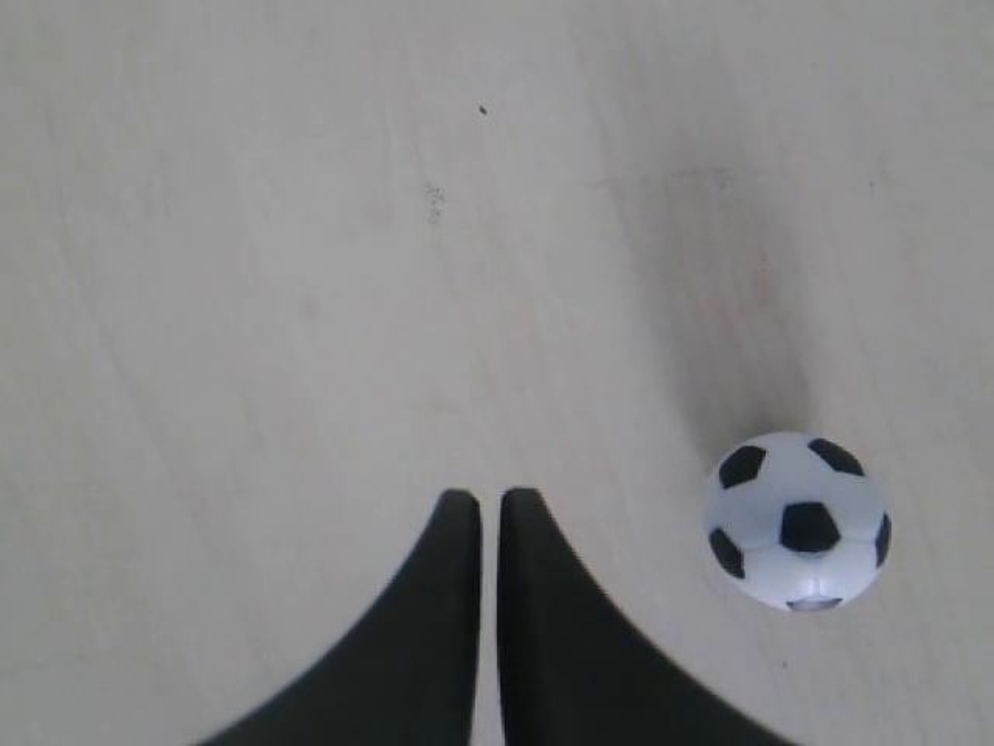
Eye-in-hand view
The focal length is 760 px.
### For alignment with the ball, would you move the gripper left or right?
right

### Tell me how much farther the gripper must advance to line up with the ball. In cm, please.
1.8 centimeters

